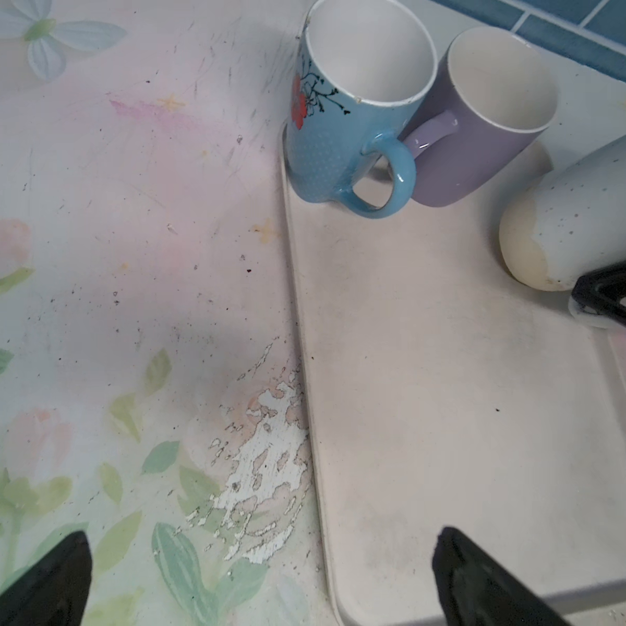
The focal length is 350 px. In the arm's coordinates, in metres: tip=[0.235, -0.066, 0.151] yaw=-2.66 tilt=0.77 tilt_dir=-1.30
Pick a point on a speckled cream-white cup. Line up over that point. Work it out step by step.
Speckled cream-white cup: at (602, 205)
Where the gripper would land: (219, 479)
Error right in the picture ≈ 0.233 m
Error up in the picture ≈ 0.157 m
Picture right, in the arm's axes = (cos(yaw), sin(yaw)) = (cos(-2.66), sin(-2.66)) = (-0.886, -0.463)
Picture up, in the arm's axes = (-sin(yaw), cos(yaw)) = (0.463, -0.886)
Move = error right · picture right + error up · picture up = 0.233 · (-0.886, -0.463) + 0.157 · (0.463, -0.886) = (-0.134, -0.247) m
Target = tip + move = (0.235, -0.066) + (-0.134, -0.247) = (0.101, -0.313) m
Distance to move = √((-0.134)² + (-0.247)²) = 0.281 m
Already lined up (within 0.02 m)? 0.281 ≥ 0.02, so no
